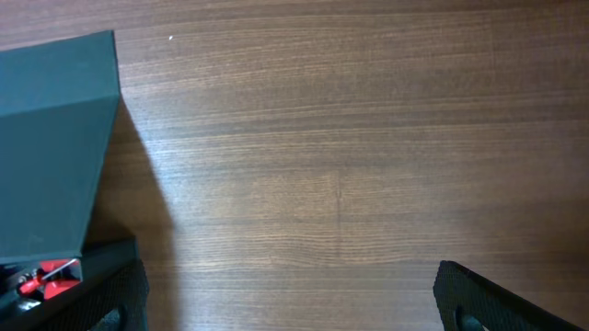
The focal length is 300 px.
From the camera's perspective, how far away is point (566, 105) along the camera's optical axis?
30.0 cm

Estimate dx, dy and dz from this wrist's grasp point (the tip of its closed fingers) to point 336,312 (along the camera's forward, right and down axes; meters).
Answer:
(0.224, 0.048, 0.124)

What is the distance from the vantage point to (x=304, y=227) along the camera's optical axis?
324 millimetres

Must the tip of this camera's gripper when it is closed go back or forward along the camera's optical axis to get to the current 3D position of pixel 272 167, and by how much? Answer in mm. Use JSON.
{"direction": "forward", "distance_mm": 233}

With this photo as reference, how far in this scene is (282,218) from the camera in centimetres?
32.6

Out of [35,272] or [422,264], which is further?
[35,272]

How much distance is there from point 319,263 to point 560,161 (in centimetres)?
26.7

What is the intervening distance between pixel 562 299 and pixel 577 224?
0.076 metres

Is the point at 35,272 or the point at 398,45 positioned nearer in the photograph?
the point at 398,45

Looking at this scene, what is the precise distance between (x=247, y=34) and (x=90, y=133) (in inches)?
8.02

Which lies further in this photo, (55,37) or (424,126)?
(55,37)

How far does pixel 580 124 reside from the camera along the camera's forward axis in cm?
29.9

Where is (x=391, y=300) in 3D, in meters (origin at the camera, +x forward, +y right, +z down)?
(0.314, 0.106, 0.143)

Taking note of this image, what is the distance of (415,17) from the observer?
315mm

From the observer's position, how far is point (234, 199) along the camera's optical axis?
13.06 inches

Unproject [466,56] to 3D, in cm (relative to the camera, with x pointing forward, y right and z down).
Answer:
(31.0, 18.3, -11.3)

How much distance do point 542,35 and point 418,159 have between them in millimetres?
178

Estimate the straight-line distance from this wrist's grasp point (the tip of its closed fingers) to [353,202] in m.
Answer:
0.234

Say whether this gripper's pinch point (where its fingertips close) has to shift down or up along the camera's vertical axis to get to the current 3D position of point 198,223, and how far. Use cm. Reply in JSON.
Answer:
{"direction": "down", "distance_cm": 3.2}

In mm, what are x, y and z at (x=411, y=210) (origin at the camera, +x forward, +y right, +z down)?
(313, 126, 48)

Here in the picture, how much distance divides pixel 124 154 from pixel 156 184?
0.052m

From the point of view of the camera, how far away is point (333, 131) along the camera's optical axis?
1.057 feet

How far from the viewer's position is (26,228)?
280 mm

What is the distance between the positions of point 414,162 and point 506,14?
0.591 ft

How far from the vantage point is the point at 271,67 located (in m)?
0.330
